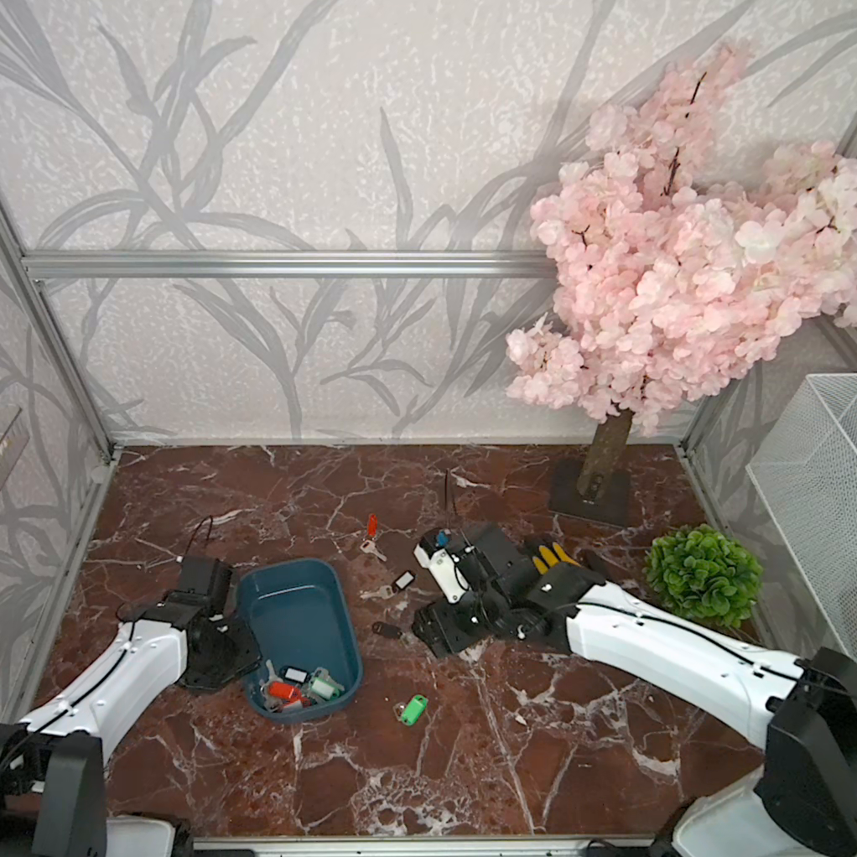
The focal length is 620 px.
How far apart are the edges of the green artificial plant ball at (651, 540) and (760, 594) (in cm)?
15.8
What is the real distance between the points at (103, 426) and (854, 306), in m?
1.216
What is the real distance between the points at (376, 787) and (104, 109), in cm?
96.9
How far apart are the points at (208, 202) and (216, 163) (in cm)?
6.0
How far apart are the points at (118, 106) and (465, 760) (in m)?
0.990
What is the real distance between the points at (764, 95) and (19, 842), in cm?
114.5
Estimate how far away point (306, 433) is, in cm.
126.3
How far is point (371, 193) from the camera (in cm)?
90.5
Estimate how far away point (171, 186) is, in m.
0.891
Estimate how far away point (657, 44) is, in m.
0.766
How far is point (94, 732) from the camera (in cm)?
46.3
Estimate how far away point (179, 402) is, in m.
1.193
